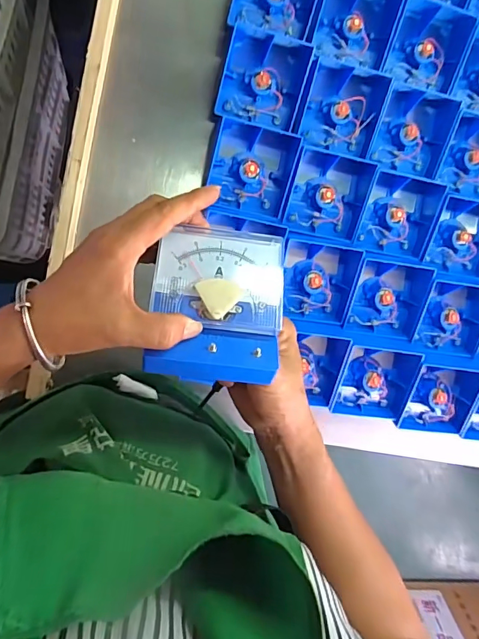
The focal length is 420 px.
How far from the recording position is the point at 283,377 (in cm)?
32.6

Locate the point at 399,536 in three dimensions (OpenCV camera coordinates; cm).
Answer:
(55.5, 75.3, 159.0)

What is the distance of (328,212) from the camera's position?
0.49 m

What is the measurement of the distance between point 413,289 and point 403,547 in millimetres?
1379

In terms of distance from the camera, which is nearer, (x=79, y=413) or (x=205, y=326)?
(x=205, y=326)

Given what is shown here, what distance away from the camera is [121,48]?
1.438 ft

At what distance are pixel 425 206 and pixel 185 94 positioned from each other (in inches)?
12.61

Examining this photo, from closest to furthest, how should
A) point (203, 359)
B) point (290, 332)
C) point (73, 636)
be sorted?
point (73, 636) < point (203, 359) < point (290, 332)

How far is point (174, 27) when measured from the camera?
444 mm

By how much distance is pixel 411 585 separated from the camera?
1.53 meters

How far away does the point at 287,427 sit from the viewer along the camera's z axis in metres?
0.34

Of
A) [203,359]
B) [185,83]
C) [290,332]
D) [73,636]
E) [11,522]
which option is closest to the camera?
[73,636]

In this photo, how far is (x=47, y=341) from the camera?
249 mm

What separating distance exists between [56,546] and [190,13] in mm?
512

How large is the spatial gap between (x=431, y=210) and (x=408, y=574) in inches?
59.18

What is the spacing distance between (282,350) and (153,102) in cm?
31.3

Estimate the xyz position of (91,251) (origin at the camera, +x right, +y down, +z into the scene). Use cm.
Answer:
(-9.2, -4.2, 25.3)

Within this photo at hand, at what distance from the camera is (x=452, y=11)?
47.8 cm

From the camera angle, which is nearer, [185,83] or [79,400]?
[79,400]

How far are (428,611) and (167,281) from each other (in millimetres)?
1646

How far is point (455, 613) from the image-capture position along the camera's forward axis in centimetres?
147.6

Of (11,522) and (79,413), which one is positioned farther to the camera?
(79,413)

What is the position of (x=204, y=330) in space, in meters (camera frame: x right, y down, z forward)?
(-0.024, 0.007, 0.283)
